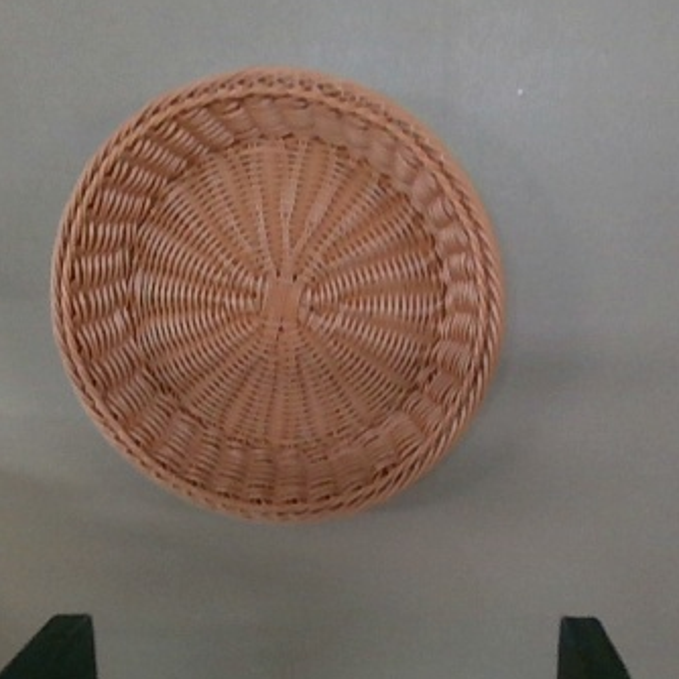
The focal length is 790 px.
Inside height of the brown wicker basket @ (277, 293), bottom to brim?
1.7 inches
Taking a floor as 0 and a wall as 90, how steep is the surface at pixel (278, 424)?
5 deg
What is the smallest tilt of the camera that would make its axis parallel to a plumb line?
12 deg
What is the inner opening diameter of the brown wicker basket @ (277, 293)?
10.8 inches
